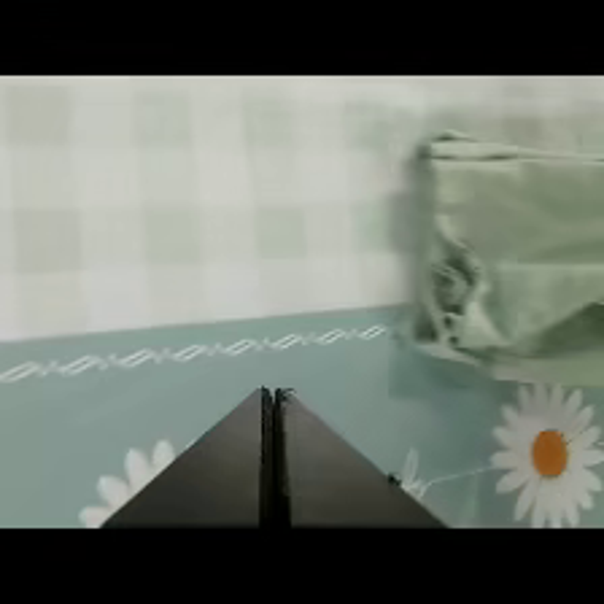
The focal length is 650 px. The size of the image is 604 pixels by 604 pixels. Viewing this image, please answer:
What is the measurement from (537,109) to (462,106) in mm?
80

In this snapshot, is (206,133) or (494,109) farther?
(494,109)

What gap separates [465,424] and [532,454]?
6.8 cm

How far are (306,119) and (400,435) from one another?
0.238 meters

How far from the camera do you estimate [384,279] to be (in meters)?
0.478

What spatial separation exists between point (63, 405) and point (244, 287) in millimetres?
137

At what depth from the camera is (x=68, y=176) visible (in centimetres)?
40.0

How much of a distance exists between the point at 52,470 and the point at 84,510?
0.031 metres

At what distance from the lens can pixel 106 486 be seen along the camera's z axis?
1.270 ft

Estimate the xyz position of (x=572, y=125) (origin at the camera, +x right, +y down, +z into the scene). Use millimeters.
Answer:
(255, -164, 568)

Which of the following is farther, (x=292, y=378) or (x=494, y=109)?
(x=494, y=109)

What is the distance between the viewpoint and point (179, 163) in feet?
1.404

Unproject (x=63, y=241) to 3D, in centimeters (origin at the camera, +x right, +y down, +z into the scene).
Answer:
(-13.3, -4.3, 39.4)

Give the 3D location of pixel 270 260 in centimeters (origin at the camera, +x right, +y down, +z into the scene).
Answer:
(-0.7, -3.6, 44.5)

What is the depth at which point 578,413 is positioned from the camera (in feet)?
1.754

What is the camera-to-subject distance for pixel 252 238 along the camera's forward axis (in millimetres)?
442

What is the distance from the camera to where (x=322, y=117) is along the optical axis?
473mm

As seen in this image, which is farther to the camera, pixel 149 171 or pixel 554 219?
pixel 554 219

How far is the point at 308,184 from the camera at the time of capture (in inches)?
18.22

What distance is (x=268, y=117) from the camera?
0.457m

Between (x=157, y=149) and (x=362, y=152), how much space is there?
6.06 inches
